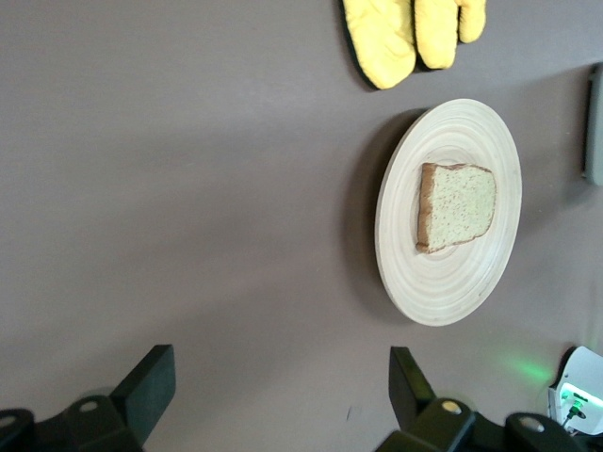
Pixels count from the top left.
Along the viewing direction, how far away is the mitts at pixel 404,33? 16.2 inches
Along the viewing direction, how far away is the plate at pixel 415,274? 18.8 inches
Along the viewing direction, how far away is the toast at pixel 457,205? 19.2 inches
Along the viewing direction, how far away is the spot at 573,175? 29.5 inches
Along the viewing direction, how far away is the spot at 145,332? 12.5 inches
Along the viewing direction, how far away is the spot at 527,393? 30.8 inches
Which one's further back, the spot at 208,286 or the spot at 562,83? the spot at 562,83
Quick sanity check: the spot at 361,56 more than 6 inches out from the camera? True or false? true
